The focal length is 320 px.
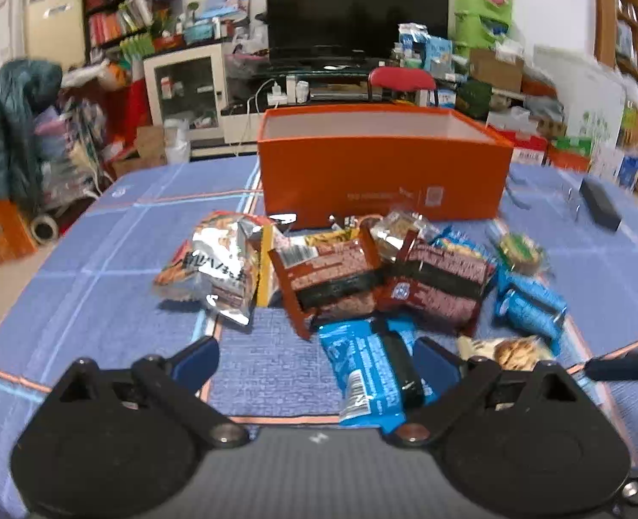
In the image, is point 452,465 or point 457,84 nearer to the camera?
point 452,465

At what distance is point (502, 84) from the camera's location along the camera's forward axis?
1.364m

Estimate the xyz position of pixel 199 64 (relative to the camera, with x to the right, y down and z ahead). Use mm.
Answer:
(-651, -1061, 1405)

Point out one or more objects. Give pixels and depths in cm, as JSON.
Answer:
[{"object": "orange box", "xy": [382, 180], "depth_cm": 31.8}, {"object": "blue tablecloth", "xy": [111, 286], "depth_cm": 28.2}]

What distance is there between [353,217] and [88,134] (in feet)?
4.583

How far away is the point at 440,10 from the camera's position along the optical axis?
1273 millimetres

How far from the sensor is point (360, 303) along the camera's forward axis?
24.1 cm

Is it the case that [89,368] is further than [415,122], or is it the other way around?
[415,122]

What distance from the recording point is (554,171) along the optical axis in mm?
530

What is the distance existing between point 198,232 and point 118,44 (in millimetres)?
2184

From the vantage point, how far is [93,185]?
1.131 m

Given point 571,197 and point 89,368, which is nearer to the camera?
point 89,368

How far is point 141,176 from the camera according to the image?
1.704 ft

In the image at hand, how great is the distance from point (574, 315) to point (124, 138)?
1.990 metres

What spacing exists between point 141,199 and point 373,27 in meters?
1.644

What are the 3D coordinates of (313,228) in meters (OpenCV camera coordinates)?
(-0.007, -0.034, 0.350)

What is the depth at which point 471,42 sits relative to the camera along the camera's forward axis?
4.625 feet

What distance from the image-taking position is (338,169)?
30.7 cm
